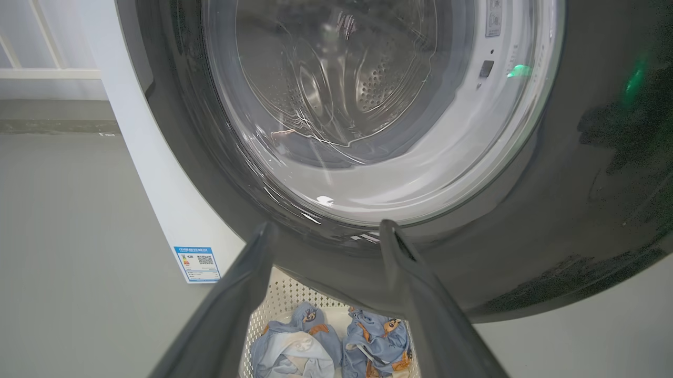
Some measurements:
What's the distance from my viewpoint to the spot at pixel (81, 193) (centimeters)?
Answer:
74.0
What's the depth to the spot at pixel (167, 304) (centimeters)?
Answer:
49.1
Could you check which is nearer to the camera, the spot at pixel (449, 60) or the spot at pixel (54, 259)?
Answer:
spot at pixel (449, 60)
